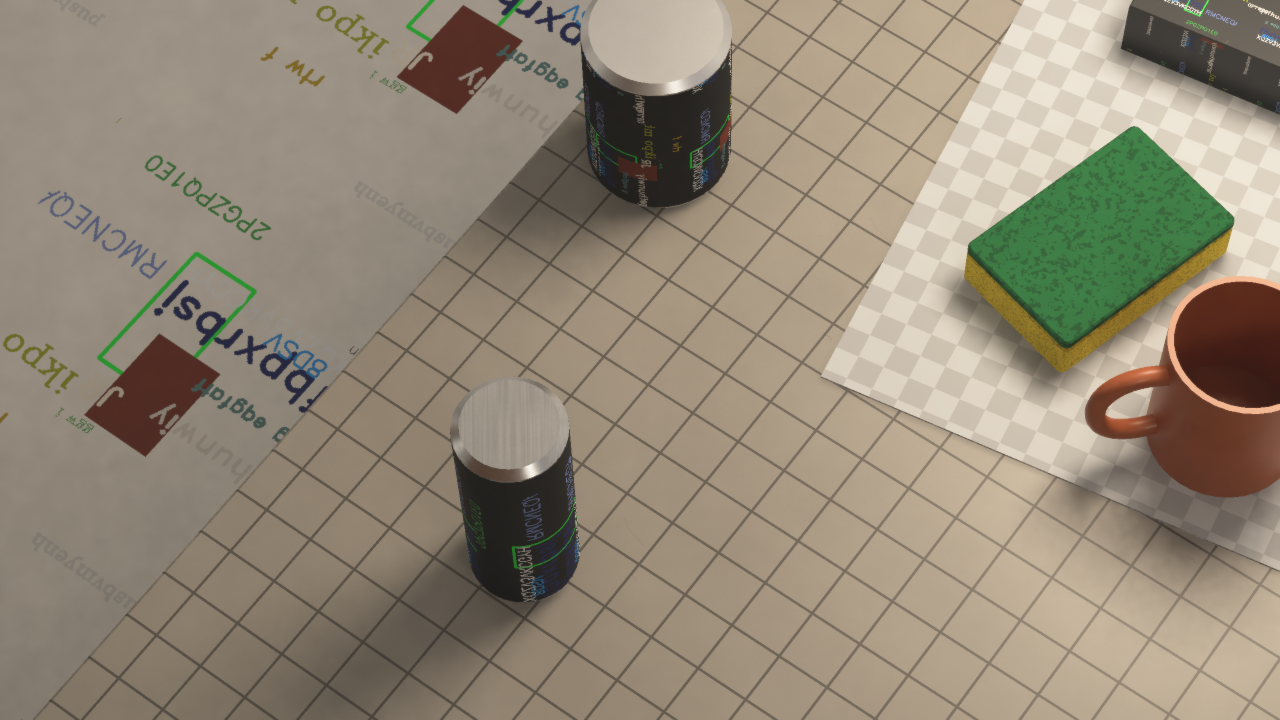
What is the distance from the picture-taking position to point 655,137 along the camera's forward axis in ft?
5.03

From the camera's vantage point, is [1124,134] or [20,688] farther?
[20,688]

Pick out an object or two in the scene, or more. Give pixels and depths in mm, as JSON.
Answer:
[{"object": "mug", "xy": [1229, 369], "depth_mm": 1535}, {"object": "can", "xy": [516, 488], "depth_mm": 1379}]

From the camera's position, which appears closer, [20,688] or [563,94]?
[20,688]

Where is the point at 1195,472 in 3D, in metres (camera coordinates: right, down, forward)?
(0.266, 0.054, 1.492)

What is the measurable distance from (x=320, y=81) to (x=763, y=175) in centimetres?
106.2

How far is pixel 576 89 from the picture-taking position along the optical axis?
2594 mm

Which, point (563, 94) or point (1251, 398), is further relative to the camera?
point (563, 94)

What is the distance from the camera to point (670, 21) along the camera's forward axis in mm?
1517

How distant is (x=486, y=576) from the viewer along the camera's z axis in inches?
57.87

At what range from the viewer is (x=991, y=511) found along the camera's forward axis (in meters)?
1.51

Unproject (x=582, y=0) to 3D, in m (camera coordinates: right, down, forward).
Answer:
(-0.049, -0.304, 2.639)

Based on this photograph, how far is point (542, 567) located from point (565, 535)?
0.02 meters

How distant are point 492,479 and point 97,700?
23.7 centimetres

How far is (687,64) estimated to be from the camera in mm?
1504

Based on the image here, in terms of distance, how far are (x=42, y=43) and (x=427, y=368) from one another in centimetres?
118.0

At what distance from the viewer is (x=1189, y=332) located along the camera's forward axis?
149.6cm

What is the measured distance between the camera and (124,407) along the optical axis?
245.4cm
